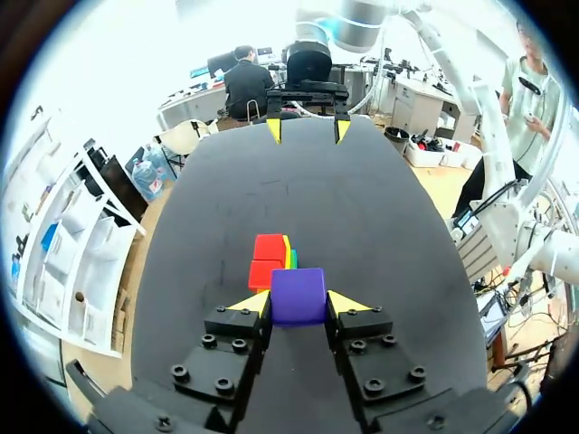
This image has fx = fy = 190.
The distance from the spot at (213, 189) to the purple cube seen at (297, 295) is four hundred thirty-three millimetres.
The direct distance between the spot at (421, 232) and the spot at (213, 83) works out to two thousand six hundred fourteen millimetres.
Between the spot at (373, 287) and the red cubes seen at (268, 260), the one more in the foreground is the red cubes seen at (268, 260).
The depth of the spot at (169, 209) is four hundred twenty-three millimetres.
Relative to the camera, the purple cube seen at (297, 295) sits at a depth of ninety-seven millimetres.
The Euclidean distance from the spot at (336, 123) to the red cubes seen at (268, 260) measures two hundred twenty-two millimetres.
Comparing the spot at (348, 137) with the spot at (421, 232), the object at greater depth is the spot at (348, 137).
